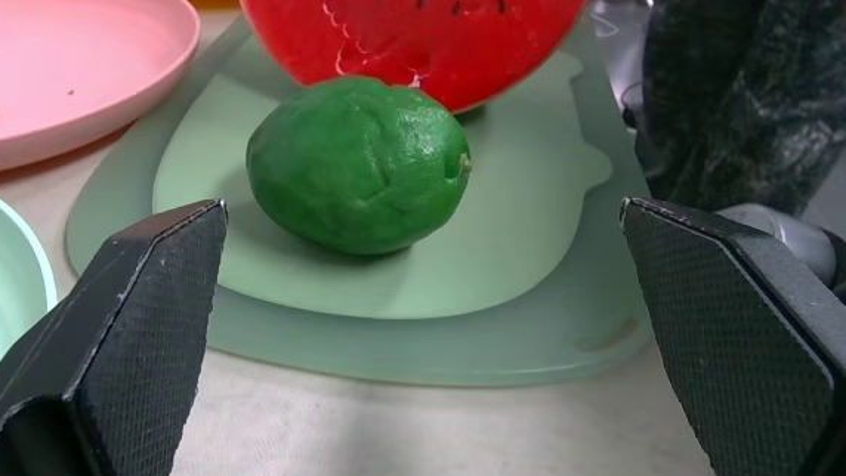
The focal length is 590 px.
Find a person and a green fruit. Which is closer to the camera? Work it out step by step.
Person: at (735, 3), depth ≈ 85.7 cm
Green fruit: at (360, 166), depth ≈ 15.6 cm
Compare the depths: 15.6 < 85.7
Closer to the camera: green fruit
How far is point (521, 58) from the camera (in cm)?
23.4
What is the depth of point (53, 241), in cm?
19.0
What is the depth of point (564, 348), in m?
0.168
